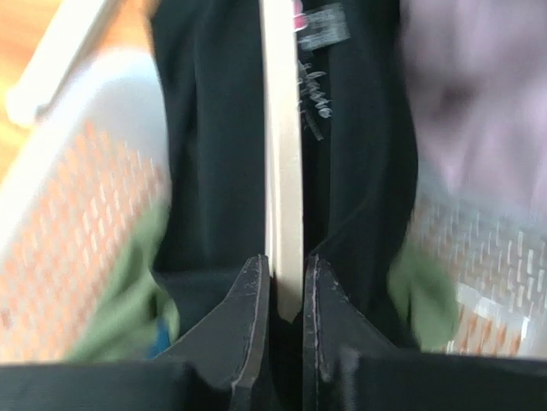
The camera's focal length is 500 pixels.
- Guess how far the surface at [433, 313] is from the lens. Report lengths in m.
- 0.269 metres
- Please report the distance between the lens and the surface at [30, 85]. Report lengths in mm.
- 405 millimetres
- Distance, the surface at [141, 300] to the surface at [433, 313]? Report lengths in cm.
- 17.2 centimetres
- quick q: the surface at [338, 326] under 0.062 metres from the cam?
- no
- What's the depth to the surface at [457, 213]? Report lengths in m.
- 0.241 metres
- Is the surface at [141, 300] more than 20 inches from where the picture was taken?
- no
